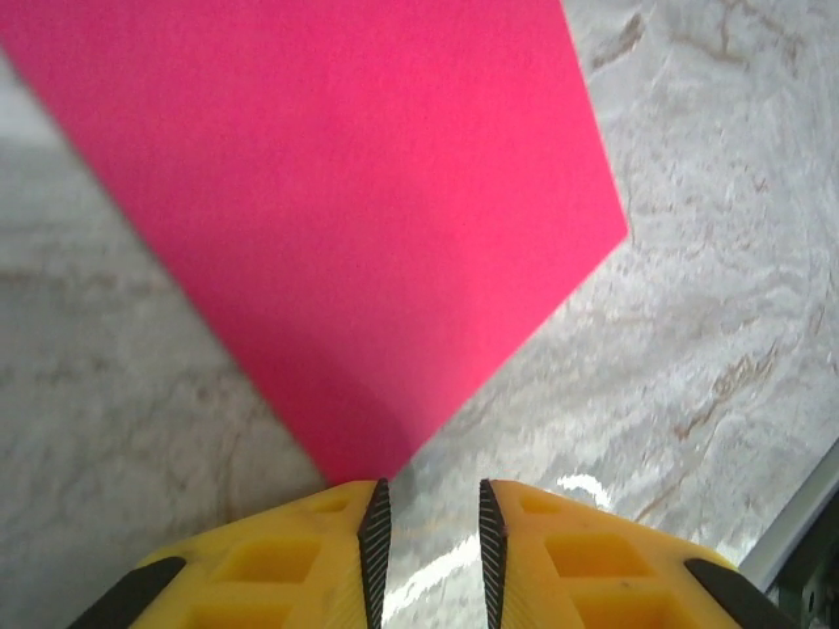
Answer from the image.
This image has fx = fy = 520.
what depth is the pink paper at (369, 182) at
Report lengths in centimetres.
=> Around 8.6 cm.
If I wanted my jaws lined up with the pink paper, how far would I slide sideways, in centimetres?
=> Roughly 1.1 cm left for the pink paper.
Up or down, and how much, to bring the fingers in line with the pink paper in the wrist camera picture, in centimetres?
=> 5.5 cm up in the tool frame.
